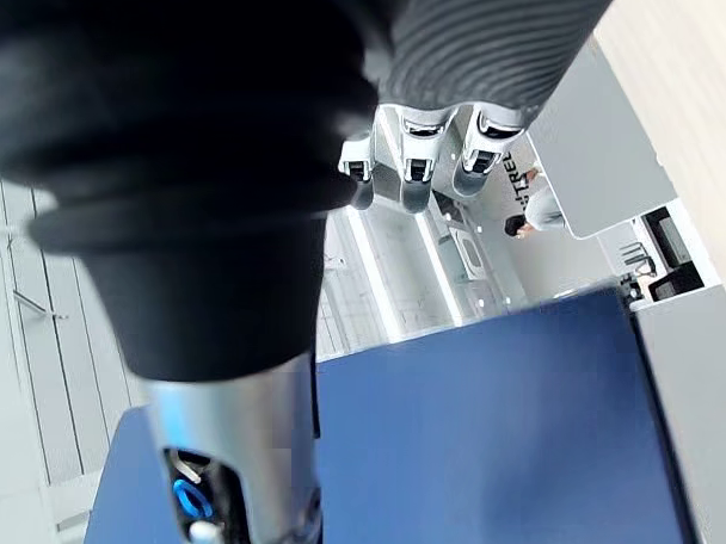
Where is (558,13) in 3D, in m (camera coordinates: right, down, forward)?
(0.040, -0.053, 0.075)

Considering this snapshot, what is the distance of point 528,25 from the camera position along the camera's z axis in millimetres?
78

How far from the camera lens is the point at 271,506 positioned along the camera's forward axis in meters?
0.071

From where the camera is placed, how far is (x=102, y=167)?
54 mm

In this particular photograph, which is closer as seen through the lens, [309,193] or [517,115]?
[309,193]

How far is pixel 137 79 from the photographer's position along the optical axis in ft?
0.163

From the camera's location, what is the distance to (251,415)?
67 mm

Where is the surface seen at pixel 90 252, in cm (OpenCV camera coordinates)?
(-4.4, -0.3, 5.7)

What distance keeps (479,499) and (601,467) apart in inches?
1.37

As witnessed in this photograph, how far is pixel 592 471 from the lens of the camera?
9.1 centimetres

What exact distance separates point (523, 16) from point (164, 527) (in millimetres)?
217

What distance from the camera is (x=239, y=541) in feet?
0.225

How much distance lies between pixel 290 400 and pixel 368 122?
0.193 ft

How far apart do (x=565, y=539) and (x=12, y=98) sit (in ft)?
0.438

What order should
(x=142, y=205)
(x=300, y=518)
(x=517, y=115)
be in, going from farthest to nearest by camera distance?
1. (x=517, y=115)
2. (x=300, y=518)
3. (x=142, y=205)

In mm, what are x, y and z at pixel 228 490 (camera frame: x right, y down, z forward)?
(-26, 43, 68)

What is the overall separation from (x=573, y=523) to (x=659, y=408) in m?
0.035

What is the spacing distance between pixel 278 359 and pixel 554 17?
0.294ft

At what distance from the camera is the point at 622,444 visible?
88 mm

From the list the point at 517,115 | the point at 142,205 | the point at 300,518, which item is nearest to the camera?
the point at 142,205

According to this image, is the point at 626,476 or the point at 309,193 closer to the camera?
the point at 309,193

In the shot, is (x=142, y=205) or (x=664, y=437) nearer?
(x=142, y=205)

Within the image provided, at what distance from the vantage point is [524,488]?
101 mm
